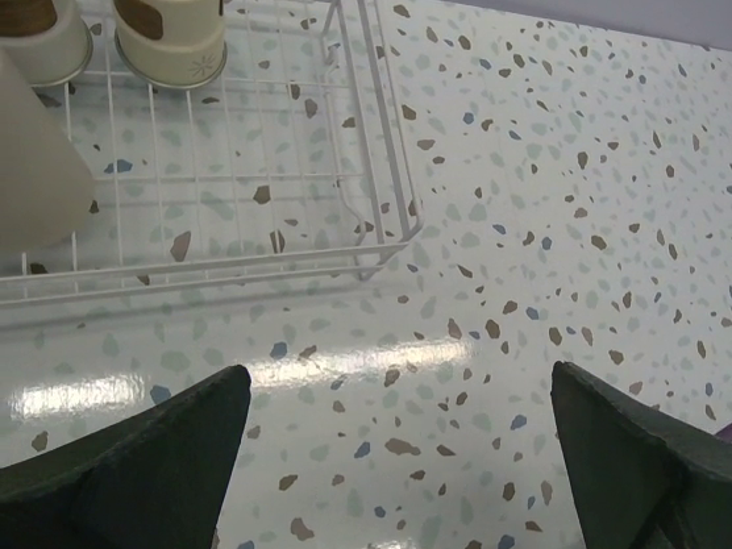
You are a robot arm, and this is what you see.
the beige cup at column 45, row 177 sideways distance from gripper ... left: 20.6 cm
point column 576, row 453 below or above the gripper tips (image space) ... below
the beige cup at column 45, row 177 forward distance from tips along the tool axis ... 15.5 cm
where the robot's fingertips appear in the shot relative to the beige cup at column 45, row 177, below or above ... below
